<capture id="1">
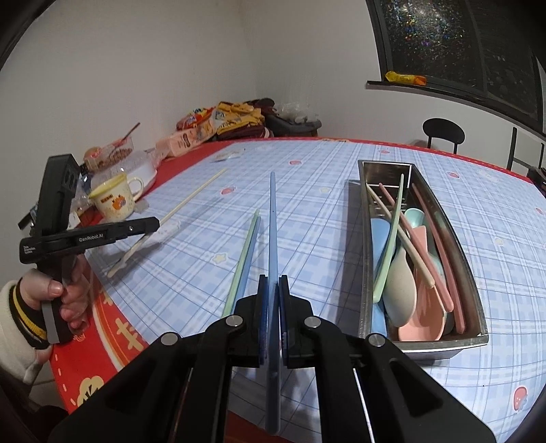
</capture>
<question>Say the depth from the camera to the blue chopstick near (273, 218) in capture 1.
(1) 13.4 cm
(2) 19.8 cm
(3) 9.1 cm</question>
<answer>2</answer>
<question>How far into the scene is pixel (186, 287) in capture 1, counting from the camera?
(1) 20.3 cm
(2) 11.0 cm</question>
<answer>1</answer>
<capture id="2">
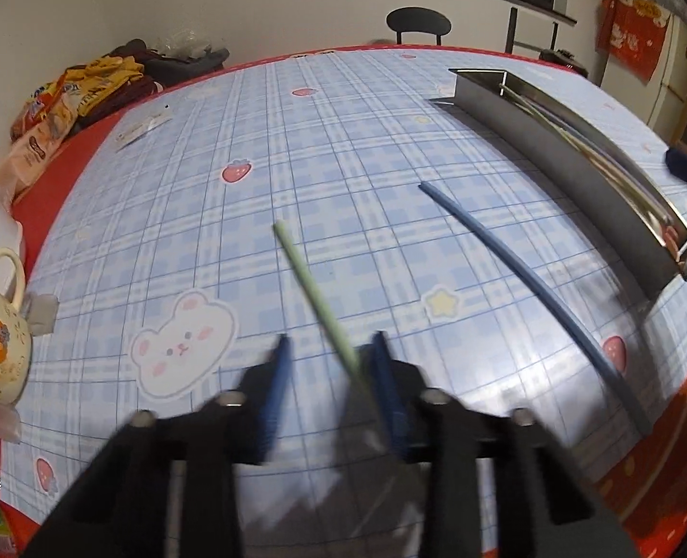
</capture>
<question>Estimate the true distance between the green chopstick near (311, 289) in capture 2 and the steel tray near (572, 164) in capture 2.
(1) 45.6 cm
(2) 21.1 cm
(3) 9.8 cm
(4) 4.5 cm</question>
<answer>2</answer>
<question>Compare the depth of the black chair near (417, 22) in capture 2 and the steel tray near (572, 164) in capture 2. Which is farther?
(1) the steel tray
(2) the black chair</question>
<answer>2</answer>
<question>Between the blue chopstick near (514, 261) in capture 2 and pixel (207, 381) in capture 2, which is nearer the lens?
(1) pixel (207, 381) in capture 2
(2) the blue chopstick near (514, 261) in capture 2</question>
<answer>1</answer>
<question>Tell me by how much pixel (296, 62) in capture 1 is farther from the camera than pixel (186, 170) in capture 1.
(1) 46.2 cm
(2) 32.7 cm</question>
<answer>1</answer>
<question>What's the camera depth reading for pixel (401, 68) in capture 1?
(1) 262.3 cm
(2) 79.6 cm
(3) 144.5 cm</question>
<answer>2</answer>
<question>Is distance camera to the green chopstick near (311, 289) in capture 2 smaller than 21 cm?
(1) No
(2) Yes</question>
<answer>2</answer>
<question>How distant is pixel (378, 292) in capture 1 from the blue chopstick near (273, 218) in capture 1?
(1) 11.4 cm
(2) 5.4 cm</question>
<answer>1</answer>
